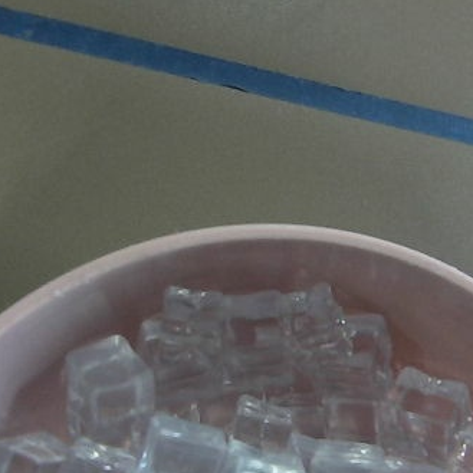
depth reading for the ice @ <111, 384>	20 cm
